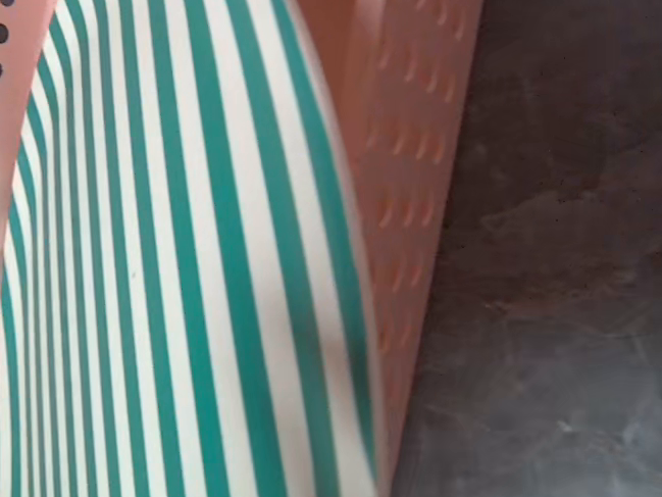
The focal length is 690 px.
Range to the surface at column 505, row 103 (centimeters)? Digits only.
19.4

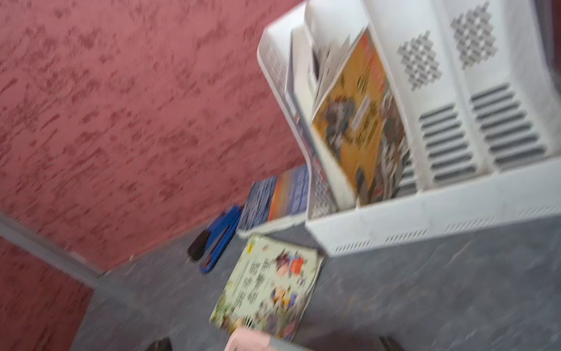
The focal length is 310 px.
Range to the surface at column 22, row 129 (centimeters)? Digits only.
63.7

